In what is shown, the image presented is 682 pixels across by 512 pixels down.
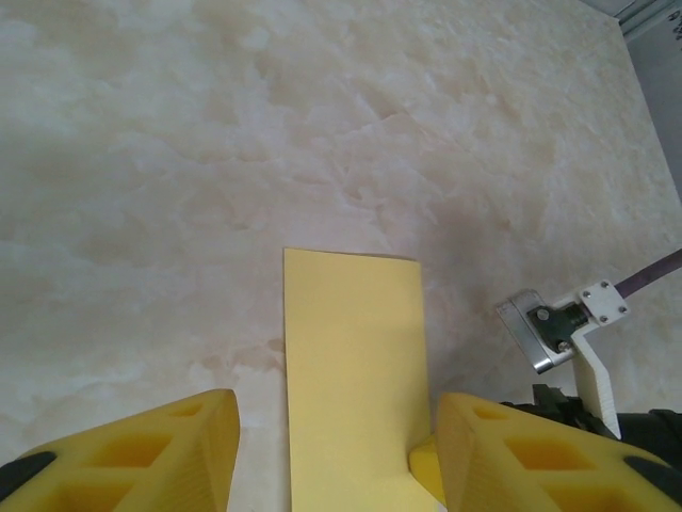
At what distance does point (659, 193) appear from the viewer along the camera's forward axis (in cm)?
53.6

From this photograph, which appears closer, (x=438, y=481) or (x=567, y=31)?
(x=438, y=481)

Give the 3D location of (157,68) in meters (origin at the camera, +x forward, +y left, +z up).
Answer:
(0.239, 0.102, 0.110)

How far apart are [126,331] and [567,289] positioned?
0.361 metres

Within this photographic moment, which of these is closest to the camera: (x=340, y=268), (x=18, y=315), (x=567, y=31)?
(x=18, y=315)

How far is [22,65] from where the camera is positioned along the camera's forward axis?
205 millimetres

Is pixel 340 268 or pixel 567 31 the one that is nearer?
pixel 340 268

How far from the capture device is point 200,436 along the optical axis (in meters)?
0.071

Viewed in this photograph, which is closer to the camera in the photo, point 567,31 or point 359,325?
point 359,325

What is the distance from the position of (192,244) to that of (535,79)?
0.421 meters

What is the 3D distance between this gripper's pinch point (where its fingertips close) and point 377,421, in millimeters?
168

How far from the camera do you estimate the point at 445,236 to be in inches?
12.59

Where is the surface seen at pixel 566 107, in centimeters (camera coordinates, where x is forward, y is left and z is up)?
(47.3, -26.5, 17.4)

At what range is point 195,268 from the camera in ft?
0.722

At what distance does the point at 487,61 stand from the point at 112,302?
1.325 feet

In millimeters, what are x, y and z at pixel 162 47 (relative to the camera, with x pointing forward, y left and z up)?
(245, 101, 125)

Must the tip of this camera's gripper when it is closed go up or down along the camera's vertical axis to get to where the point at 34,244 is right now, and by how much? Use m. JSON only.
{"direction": "up", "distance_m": 0.041}

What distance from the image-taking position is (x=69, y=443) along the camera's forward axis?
68 millimetres

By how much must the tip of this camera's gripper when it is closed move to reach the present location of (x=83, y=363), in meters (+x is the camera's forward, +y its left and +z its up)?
(0.091, 0.112, -0.012)

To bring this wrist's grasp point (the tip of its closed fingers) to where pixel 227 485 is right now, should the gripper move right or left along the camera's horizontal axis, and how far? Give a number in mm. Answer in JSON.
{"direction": "left", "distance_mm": 23}

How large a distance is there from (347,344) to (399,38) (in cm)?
26.5

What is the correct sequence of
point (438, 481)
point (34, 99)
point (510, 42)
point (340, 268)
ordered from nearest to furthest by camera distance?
point (34, 99)
point (438, 481)
point (340, 268)
point (510, 42)

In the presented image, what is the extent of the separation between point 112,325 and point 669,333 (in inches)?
21.16

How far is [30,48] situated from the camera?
0.209 metres

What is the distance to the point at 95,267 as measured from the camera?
0.197 metres

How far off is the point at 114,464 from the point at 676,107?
2.731 ft

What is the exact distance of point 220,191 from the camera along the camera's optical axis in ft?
0.784
